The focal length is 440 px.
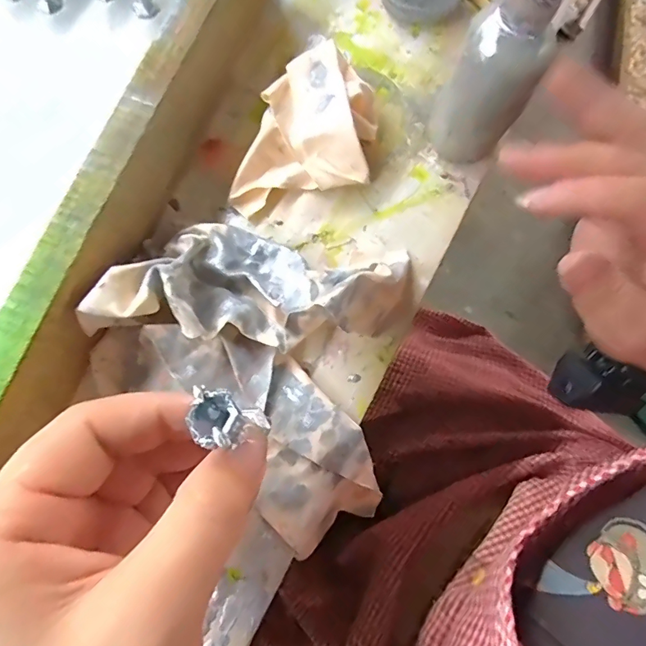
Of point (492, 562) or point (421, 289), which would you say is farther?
point (492, 562)

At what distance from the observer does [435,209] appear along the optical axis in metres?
0.237

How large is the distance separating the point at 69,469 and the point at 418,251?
180 mm

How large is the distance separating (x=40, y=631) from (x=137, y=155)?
177 mm

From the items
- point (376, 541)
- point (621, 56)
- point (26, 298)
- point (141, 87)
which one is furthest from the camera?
point (621, 56)

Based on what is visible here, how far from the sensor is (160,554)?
10.7 cm

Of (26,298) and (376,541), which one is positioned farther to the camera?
(376,541)

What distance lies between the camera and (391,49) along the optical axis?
261mm

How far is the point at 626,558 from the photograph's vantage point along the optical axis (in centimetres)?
17.0

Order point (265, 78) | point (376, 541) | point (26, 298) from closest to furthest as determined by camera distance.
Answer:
1. point (26, 298)
2. point (265, 78)
3. point (376, 541)

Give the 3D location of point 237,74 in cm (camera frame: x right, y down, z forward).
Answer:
(-4.7, -13.6, 24.3)

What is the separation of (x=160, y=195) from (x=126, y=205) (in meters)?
0.027

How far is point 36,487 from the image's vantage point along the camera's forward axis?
0.366ft

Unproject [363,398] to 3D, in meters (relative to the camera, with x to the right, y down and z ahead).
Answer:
(0.019, 0.036, 0.211)

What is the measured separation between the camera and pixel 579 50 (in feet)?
4.192

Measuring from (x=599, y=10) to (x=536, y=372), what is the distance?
142.6 cm

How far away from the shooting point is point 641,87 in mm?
1324

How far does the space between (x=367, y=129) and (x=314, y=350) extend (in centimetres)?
12.3

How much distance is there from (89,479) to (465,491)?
0.900ft

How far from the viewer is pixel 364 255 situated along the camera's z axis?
0.748 ft

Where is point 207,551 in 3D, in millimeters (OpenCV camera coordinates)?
(-29, 57, 110)

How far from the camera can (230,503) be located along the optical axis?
0.119 metres

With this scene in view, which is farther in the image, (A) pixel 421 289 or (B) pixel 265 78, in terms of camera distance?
(B) pixel 265 78
